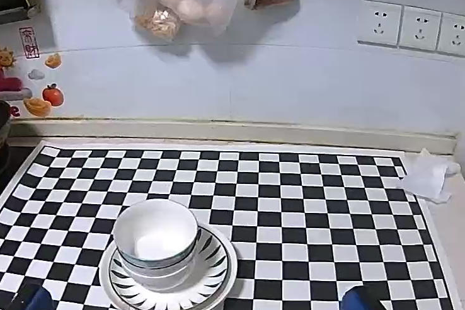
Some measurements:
### If the robot grabbed at the view's centre and missed the plain white bowl at pixel [154, 232], which way should the next attempt move, right or left?
left

### If a curtain were drawn across the photo starting from the right edge, would the plain white bowl at pixel [154, 232] be hidden before the centre is?
no

